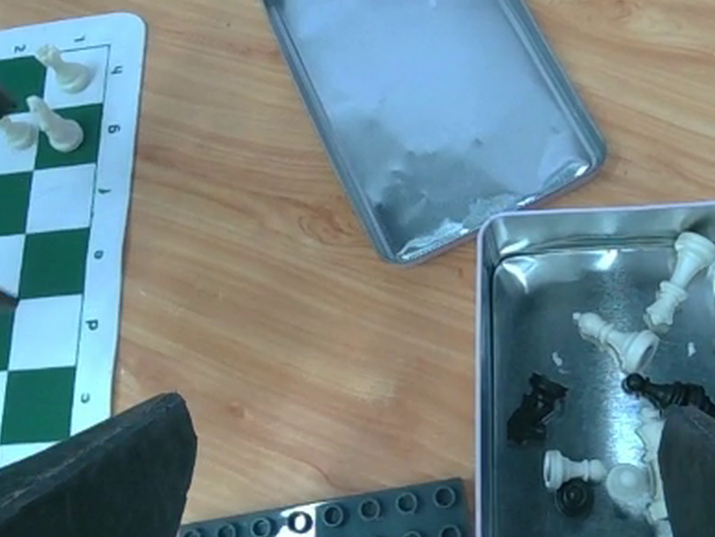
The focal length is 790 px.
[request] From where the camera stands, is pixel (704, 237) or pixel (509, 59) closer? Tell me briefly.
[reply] Looking at pixel (704, 237) and pixel (509, 59), what sits nearer the lens is pixel (704, 237).
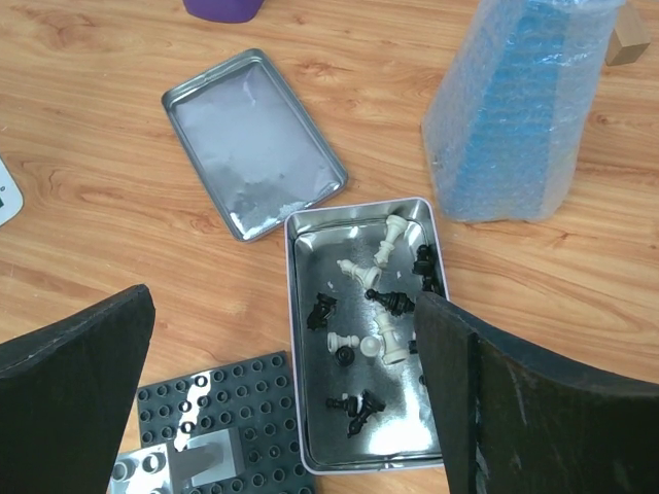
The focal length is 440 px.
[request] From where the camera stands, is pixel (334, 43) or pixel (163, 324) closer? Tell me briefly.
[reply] Looking at pixel (334, 43) and pixel (163, 324), what sits nearer the lens is pixel (163, 324).
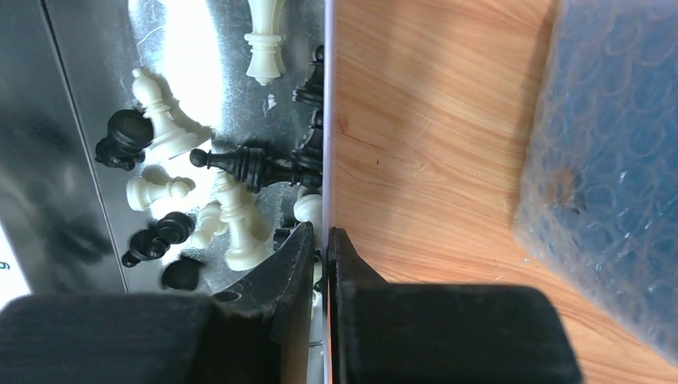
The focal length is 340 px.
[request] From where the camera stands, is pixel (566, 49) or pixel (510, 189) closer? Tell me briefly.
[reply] Looking at pixel (566, 49) and pixel (510, 189), what sits nearer the lens is pixel (566, 49).
